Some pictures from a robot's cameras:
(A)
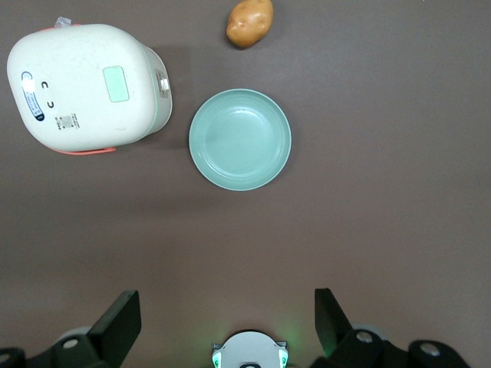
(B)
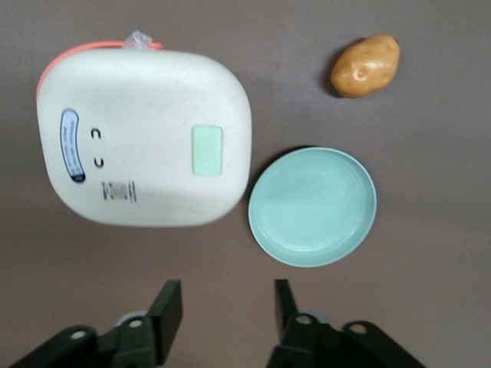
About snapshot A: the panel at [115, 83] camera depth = 39 centimeters
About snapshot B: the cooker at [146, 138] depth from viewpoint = 25 centimeters
